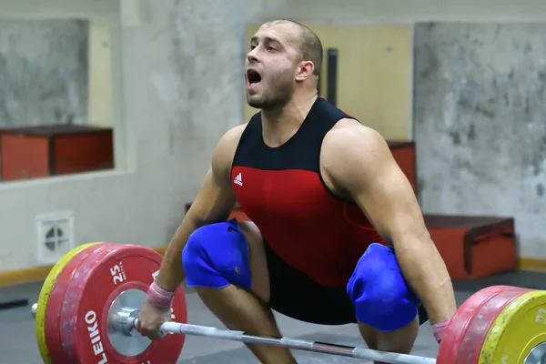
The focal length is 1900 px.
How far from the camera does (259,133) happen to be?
16.2ft

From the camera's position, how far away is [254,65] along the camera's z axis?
4776 millimetres

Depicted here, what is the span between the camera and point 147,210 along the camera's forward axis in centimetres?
1007

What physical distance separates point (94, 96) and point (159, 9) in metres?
0.59

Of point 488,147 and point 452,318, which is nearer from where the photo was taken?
point 452,318

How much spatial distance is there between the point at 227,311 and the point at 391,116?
16.5 ft

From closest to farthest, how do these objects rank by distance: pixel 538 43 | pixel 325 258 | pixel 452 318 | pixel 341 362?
pixel 452 318
pixel 325 258
pixel 341 362
pixel 538 43

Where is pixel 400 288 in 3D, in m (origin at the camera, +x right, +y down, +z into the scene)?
(0.29, 0.24, 4.36)

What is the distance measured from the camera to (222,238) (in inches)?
195

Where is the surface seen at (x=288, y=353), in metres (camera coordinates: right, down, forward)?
(0.04, 0.47, 5.15)

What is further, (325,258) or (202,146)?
(202,146)

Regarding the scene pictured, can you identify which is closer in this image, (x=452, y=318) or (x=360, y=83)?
(x=452, y=318)

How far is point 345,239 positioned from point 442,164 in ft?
16.8

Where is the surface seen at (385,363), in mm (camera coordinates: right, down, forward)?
(285, 461, 4814)

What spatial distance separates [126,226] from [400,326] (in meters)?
5.53

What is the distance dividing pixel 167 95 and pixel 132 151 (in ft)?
1.35

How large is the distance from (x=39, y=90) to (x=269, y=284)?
4.56 m

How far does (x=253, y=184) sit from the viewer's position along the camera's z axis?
4818 millimetres

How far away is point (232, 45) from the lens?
34.2 ft

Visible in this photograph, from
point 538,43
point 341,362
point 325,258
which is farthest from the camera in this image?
point 538,43

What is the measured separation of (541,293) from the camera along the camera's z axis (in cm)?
417

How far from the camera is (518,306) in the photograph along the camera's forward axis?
4.09m

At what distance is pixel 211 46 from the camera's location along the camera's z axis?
10.4 meters
